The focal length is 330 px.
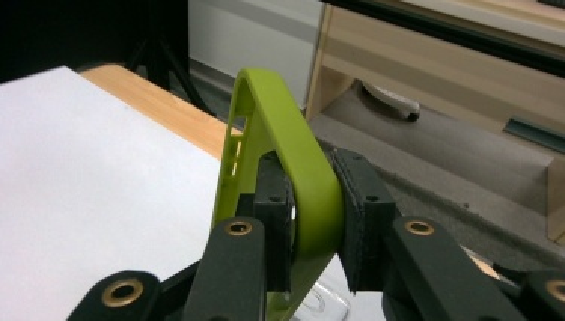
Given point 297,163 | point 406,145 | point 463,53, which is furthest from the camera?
point 406,145

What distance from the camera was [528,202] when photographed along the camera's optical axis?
145.2 centimetres

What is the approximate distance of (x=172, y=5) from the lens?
1.451m

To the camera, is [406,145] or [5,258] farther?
[406,145]

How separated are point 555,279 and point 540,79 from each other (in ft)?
4.237

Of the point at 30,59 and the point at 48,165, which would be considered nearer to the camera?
the point at 48,165

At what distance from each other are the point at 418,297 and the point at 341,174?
4.0cm

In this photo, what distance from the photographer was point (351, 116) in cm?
181.4

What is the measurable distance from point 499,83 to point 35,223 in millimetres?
1316

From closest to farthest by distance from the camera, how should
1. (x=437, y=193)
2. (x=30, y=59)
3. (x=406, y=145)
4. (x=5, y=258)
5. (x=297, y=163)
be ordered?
(x=297, y=163)
(x=5, y=258)
(x=30, y=59)
(x=437, y=193)
(x=406, y=145)

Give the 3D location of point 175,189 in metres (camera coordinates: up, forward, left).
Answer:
(-0.037, 0.430, 0.140)

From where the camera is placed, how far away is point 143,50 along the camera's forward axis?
5.105 ft

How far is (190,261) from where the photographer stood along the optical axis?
0.354 metres

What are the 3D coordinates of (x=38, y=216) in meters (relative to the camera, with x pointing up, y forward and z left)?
(-0.064, 0.371, 0.278)

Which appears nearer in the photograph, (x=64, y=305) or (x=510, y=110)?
(x=64, y=305)

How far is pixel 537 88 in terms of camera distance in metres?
1.060

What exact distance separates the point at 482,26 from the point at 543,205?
0.935m

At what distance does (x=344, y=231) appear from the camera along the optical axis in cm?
8.5

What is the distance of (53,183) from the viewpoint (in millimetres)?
411

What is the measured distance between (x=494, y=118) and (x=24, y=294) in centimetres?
137.1

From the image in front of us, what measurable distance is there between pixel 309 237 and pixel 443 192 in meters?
1.536

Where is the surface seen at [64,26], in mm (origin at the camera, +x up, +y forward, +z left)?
(524, 1259, 852)

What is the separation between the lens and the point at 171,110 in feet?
1.956
